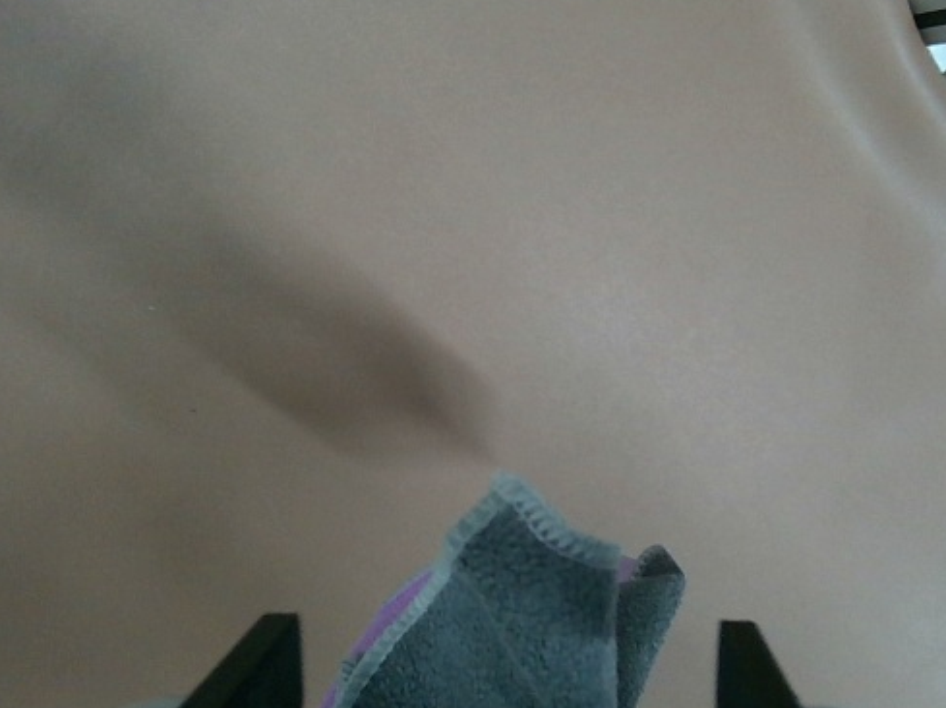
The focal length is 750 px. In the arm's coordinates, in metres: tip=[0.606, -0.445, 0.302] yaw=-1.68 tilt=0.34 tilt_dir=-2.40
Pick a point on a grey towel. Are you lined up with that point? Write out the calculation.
Grey towel: pixel (532, 629)
Spot straight below the gripper: (510, 665)
Error right in the picture: about 0.003 m
Error up in the picture: about 0.015 m
Picture right, in the arm's axes = (cos(yaw), sin(yaw)) = (cos(-1.68), sin(-1.68)) = (-0.109, -0.994)
Picture up, in the arm's axes = (-sin(yaw), cos(yaw)) = (0.994, -0.109)
Move = error right * picture right + error up * picture up = 0.003 * (-0.109, -0.994) + 0.015 * (0.994, -0.109) = (0.015, -0.005) m
Target = tip + move = (0.606, -0.445) + (0.015, -0.005) = (0.621, -0.450) m
Length of the move = sqrt(0.015^2 + (-0.005)^2) = 0.016 m
Lined up (within 0.02 m)? 0.016 < 0.02, so yes
